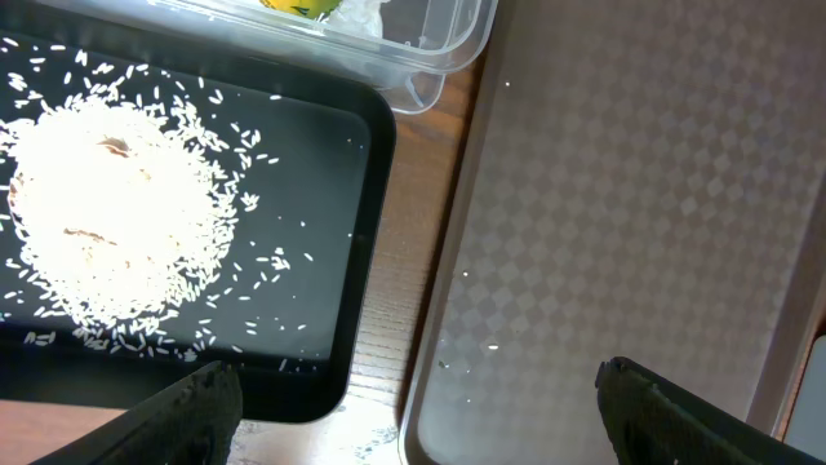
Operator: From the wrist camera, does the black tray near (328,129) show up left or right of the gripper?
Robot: left
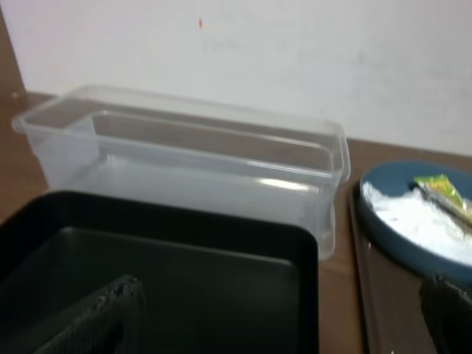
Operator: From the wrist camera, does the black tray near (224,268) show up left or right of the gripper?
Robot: left
